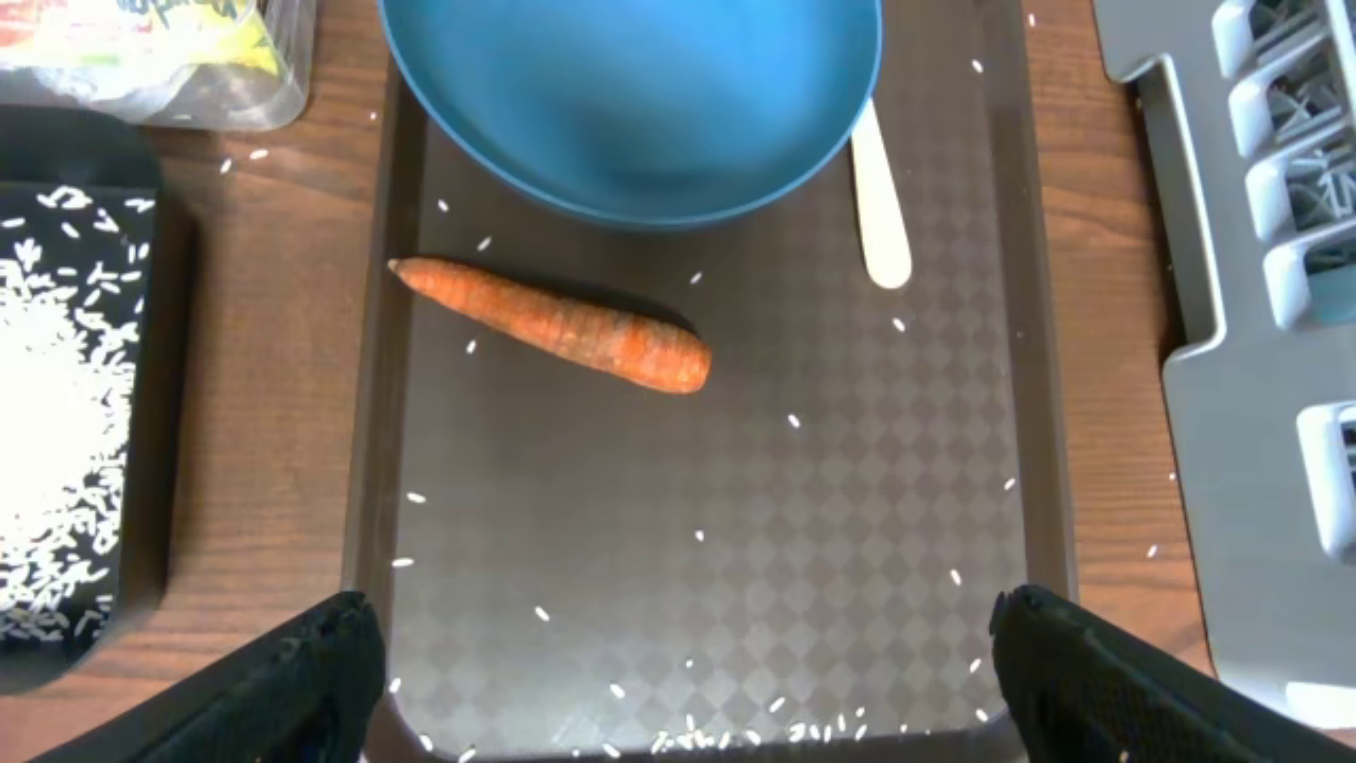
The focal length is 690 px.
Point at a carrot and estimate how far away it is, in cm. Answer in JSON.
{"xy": [609, 340], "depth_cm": 26.7}
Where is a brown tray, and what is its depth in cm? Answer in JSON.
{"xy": [577, 469], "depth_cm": 28.0}
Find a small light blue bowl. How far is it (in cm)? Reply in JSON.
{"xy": [651, 109], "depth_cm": 31.3}
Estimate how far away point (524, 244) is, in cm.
29.2
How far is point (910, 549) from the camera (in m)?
0.301
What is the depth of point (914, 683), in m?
0.292
